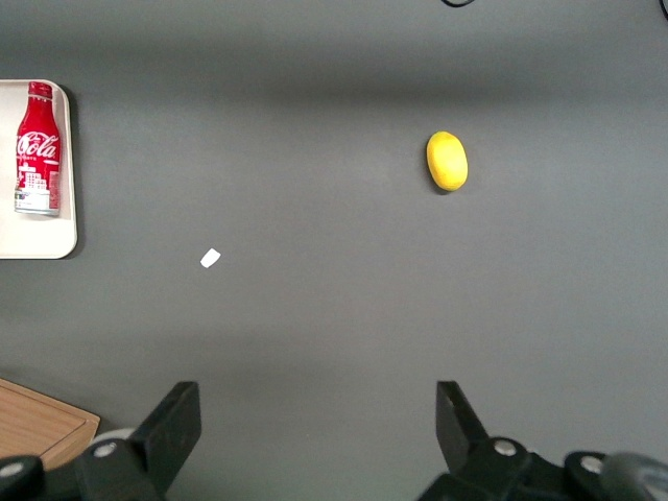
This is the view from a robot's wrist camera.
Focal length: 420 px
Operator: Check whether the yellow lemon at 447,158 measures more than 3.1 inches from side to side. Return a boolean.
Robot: False
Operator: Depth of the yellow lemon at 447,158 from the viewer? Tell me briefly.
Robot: 20.7 inches.
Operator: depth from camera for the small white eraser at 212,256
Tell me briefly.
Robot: It's 22.8 inches away.
